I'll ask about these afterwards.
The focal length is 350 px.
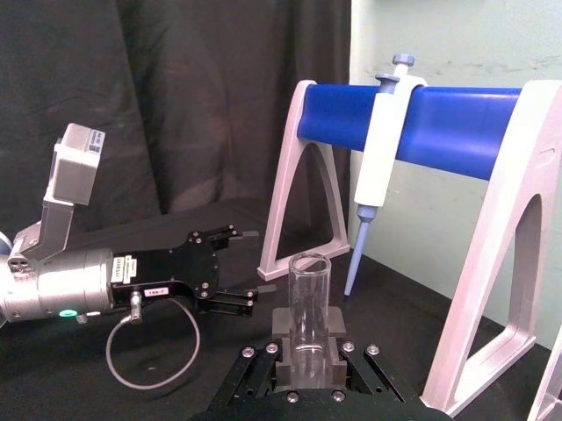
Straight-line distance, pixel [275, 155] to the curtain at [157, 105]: 293mm.
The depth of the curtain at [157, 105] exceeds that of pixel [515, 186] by 454mm.
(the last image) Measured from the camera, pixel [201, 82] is 723mm away.
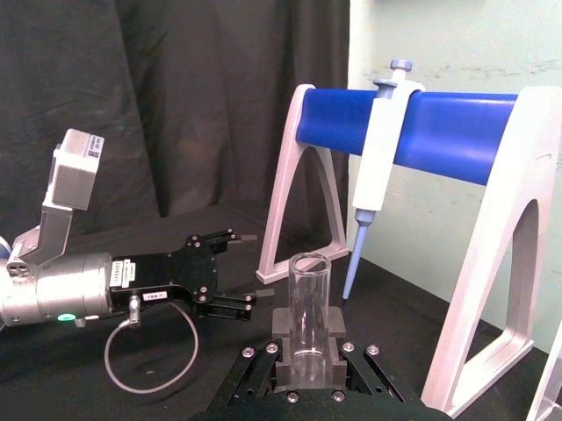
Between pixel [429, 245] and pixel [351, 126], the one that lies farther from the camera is pixel [429, 245].
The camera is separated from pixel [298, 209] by 963mm.
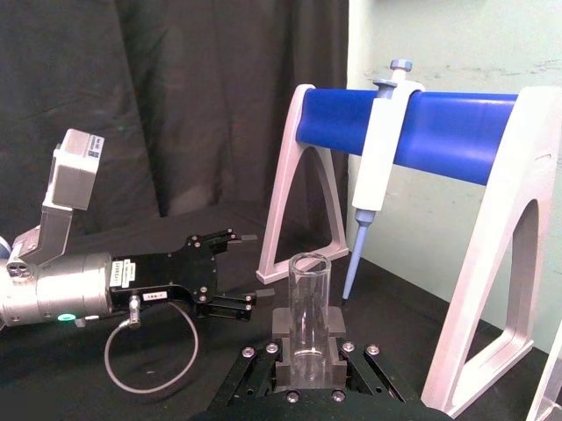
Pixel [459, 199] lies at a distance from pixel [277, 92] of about 467mm.
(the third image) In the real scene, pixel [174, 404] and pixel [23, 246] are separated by 198mm, point to point.
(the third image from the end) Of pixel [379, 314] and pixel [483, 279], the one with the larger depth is pixel [379, 314].
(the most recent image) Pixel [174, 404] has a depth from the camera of 331mm.
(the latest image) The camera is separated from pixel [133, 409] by 328mm.
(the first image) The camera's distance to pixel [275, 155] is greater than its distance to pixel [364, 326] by 421mm.
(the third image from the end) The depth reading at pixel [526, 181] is 244mm.
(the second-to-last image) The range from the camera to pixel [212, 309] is 330mm.
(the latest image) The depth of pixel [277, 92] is 805mm.
